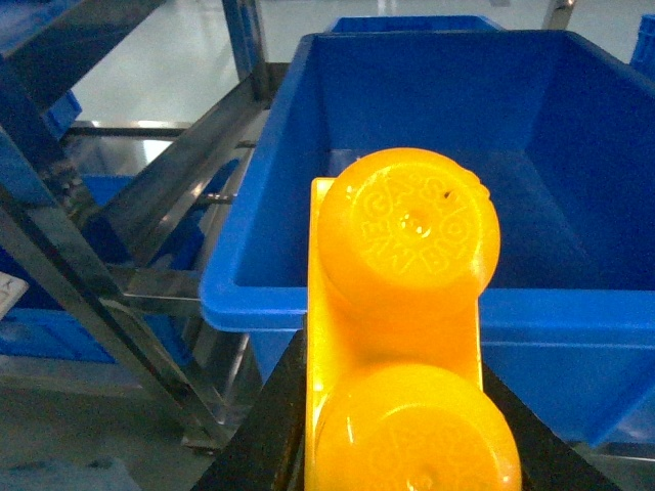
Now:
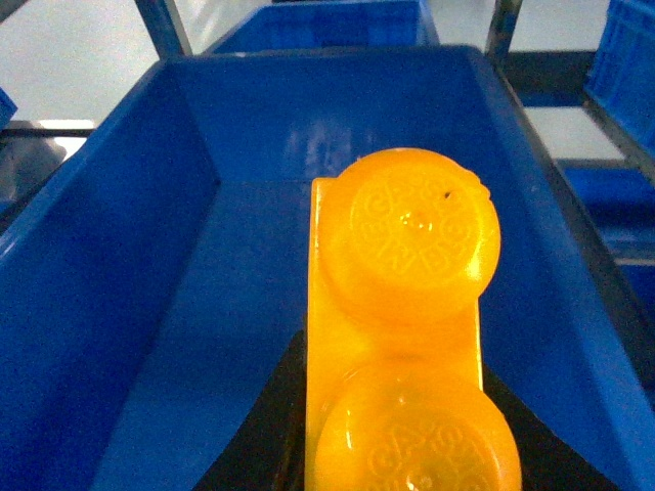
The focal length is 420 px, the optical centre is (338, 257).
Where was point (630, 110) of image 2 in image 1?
out of view
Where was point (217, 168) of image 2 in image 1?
[331, 137]
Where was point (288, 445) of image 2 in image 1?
on the gripper
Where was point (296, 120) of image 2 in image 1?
[411, 94]
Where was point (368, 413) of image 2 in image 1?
moved
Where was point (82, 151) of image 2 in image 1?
[283, 84]
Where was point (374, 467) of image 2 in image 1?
moved
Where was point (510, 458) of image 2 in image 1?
on the gripper
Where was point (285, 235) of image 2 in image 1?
hidden
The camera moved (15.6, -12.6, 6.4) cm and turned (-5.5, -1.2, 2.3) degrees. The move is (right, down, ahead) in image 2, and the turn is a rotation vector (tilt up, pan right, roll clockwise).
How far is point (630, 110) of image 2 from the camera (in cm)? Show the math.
Same point in image 1: out of view, so can't triangulate
Depth by eye ≈ 66.7 cm
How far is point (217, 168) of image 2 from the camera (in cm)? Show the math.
Same point in image 1: (331, 137)
Lens distortion: small
Corrected for the turn = (331, 137) rotated by (5.5, 1.2, -2.3) degrees = (334, 92)
Parallax in x = 334 − 217 = 117 px
Pixels from centre = 334 − 338 = -4 px
Depth = (focal length × move right − pixels from centre × move ahead) ÷ parallax = (420 × 15.6 − (-4) × 6.4) ÷ 117 = (6552 − (-25.6)) ÷ 117 = 6577.6 ÷ 117 = 56.2 cm
